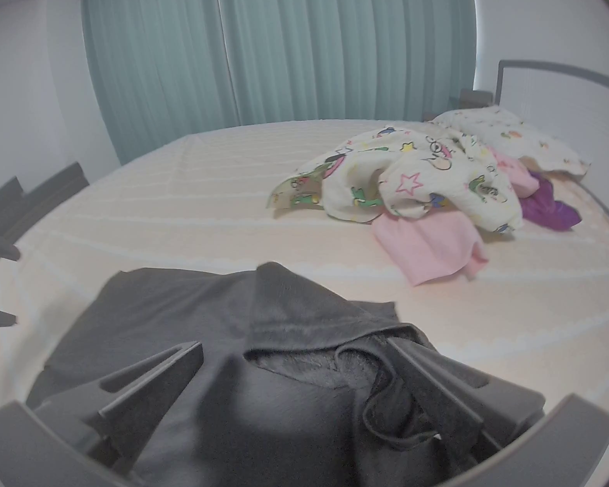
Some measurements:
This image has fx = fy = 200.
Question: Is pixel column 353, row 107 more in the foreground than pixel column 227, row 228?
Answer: No.

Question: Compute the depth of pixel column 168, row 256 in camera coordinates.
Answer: About 20.9 cm.

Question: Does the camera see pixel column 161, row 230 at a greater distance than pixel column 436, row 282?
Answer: Yes.

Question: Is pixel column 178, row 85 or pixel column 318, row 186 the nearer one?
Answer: Pixel column 318, row 186.

